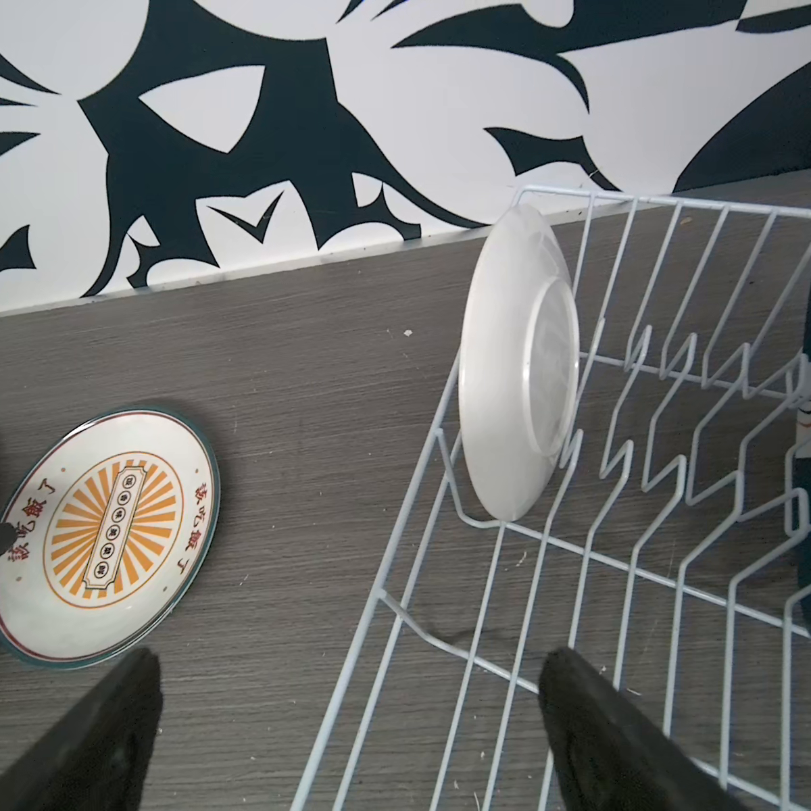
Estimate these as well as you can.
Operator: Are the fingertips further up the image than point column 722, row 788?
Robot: Yes.
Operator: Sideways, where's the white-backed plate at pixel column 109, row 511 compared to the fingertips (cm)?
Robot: Best guess: 20.6 centimetres to the left.
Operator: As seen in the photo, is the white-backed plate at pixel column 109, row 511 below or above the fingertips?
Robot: The white-backed plate at pixel column 109, row 511 appears above the fingertips in the photo.
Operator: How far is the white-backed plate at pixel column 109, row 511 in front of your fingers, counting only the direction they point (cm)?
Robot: That'd be 25.5 centimetres.
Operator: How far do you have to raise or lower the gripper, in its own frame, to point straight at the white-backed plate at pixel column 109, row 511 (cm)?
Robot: The gripper should go 16.1 centimetres down.
